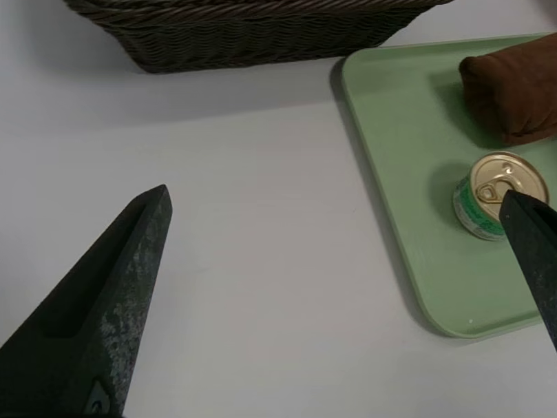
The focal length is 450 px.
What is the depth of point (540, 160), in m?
0.402
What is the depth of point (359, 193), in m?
0.362
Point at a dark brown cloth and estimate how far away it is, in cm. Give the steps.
Pixel: (538, 85)
Edges: (527, 43), (552, 135)
Size in the image = sqrt((552 - 527)^2 + (135 - 43)^2) = 95 px
True size: about 8.3 cm
Distance = focal length * true size / size in the image = 450 * 8.3 / 95 = 39.3 cm
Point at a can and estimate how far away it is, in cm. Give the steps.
Pixel: (501, 171)
Edges: (462, 223), (532, 166)
Size in the image = sqrt((532 - 462)^2 + (223 - 166)^2) = 90 px
True size: about 7.2 cm
Distance = focal length * true size / size in the image = 450 * 7.2 / 90 = 36.0 cm
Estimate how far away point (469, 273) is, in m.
0.346
